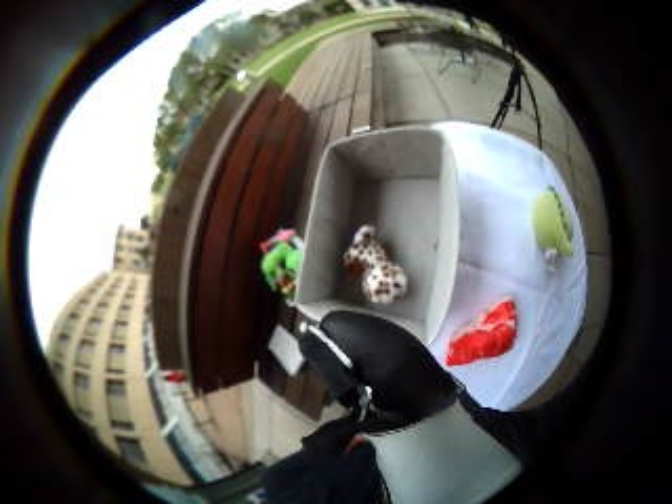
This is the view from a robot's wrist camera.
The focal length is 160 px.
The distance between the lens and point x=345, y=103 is 1.006 metres.
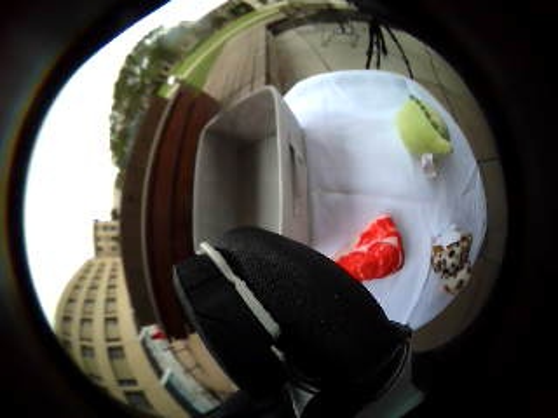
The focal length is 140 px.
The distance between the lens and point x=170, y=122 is 0.918 metres.
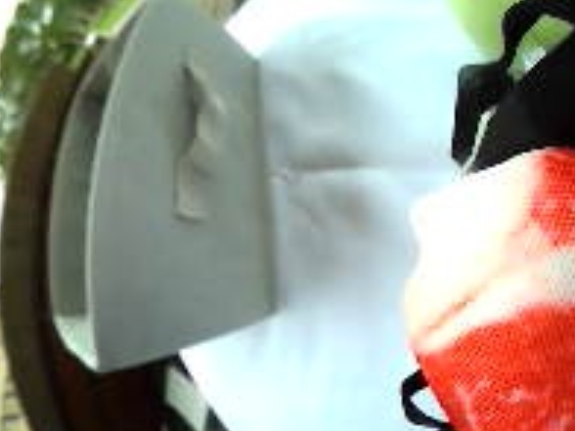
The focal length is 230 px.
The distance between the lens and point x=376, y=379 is 0.153 metres.
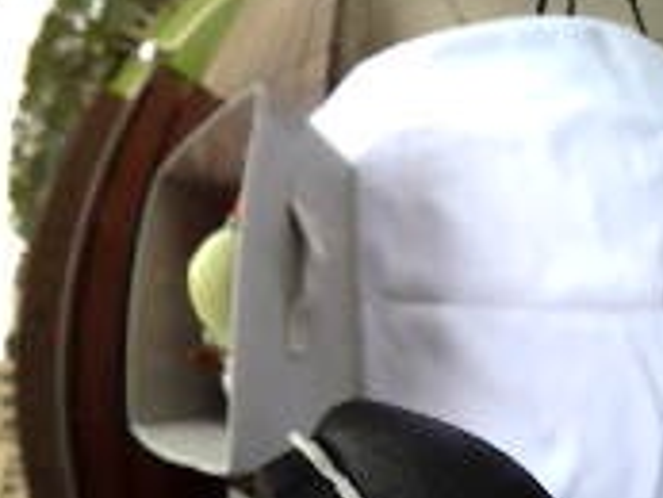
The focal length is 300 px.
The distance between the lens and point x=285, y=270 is 0.235 metres.
